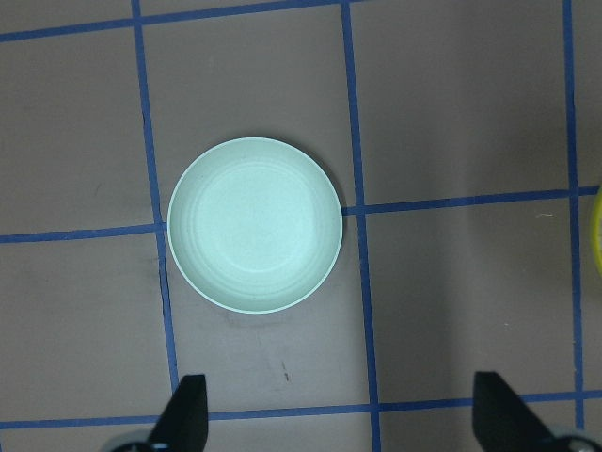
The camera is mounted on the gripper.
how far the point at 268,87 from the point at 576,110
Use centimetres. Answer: 35.1 cm
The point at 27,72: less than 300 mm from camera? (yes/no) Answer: No
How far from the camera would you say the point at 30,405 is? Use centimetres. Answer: 55.2 cm
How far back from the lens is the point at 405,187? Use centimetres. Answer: 50.6 cm
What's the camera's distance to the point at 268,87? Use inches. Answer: 19.9 in
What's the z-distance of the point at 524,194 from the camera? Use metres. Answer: 0.500 m
